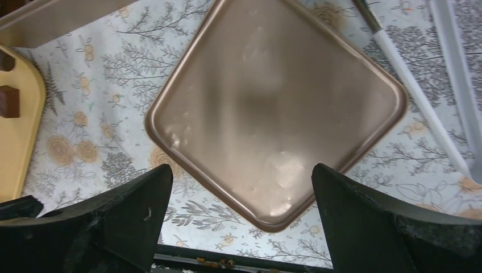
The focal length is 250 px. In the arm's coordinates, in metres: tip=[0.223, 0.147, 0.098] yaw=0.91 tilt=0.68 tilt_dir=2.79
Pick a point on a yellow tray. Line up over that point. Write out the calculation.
Yellow tray: pixel (19, 128)
Going straight down, the gripper lands at: (266, 136)
Error right in the picture: about -0.313 m
Error up in the picture: about -0.003 m
Picture right, in the arm's axes = (cos(yaw), sin(yaw)) = (cos(0.91), sin(0.91)) = (0.614, 0.790)
Picture up, in the arm's axes = (-sin(yaw), cos(yaw)) = (-0.790, 0.614)
Move = error right * picture right + error up * picture up = -0.313 * (0.614, 0.790) + (-0.003) * (-0.790, 0.614) = (-0.190, -0.249) m
Target = tip + move = (0.223, 0.147) + (-0.190, -0.249) = (0.033, -0.102) m
Distance to move = sqrt((-0.190)^2 + (-0.249)^2) = 0.313 m
Lined up to begin with (within 0.02 m)? 0.313 >= 0.02, so no
